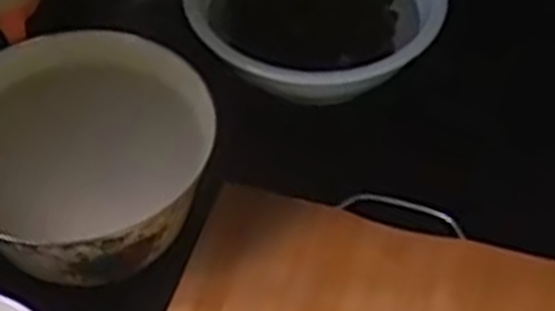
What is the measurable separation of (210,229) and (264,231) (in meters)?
0.041

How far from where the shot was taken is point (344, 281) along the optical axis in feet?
2.409

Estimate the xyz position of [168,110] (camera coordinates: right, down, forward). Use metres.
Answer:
(-0.084, -0.035, 0.762)

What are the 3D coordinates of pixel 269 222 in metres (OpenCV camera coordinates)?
(-0.006, 0.050, 0.753)

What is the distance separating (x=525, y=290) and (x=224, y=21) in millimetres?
407

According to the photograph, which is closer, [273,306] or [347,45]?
[273,306]

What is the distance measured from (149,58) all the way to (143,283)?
0.178 m

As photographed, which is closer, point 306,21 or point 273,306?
point 273,306

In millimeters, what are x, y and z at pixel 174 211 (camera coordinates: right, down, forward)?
(-73, 40, 709)

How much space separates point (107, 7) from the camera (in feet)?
2.926

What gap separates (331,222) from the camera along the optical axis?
2.489 ft

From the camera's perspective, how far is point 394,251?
0.746 metres

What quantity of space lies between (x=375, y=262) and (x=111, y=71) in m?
0.247

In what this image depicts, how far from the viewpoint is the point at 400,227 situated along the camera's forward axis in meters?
0.781

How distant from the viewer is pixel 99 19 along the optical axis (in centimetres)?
90.3

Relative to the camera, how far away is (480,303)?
0.726 meters

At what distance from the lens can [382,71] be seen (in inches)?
32.77

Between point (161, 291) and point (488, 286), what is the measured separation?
0.254m

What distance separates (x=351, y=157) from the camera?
123.3 cm

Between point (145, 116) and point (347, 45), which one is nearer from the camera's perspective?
point (145, 116)

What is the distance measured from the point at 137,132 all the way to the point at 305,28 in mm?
266
